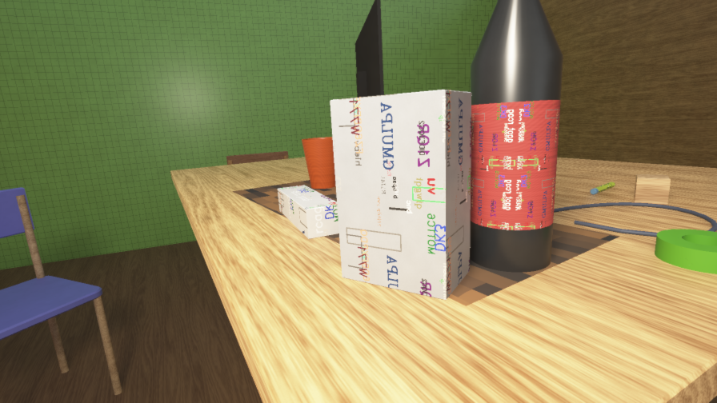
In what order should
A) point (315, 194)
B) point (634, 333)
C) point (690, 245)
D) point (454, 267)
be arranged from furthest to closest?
point (315, 194)
point (690, 245)
point (454, 267)
point (634, 333)

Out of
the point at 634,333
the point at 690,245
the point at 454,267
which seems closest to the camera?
the point at 634,333

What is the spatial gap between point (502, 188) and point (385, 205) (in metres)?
0.11

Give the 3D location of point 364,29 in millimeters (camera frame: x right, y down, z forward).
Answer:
(18, -500, 1088)

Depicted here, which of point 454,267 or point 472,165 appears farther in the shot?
point 472,165

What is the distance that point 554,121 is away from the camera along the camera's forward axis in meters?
0.32

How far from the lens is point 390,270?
31.6 centimetres

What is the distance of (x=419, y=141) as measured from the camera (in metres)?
0.28

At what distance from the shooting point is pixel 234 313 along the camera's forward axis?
0.30m

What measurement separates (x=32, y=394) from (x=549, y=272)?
82.59 inches

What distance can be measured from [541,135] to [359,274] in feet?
0.64

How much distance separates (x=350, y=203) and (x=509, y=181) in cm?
13.9

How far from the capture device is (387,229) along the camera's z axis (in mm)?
309

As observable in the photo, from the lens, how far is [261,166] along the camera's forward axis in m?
1.29

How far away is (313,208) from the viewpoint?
0.46 metres

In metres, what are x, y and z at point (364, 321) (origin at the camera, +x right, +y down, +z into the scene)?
(0.004, 0.087, 0.272)

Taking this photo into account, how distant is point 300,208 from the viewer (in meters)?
0.48

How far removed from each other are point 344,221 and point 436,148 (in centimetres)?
10.8

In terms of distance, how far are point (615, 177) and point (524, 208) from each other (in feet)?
1.88

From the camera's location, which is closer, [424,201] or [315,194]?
[424,201]

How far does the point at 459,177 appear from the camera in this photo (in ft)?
0.99

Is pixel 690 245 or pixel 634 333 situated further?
pixel 690 245

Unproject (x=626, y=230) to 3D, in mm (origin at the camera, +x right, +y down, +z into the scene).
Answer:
(302, 33, 420)
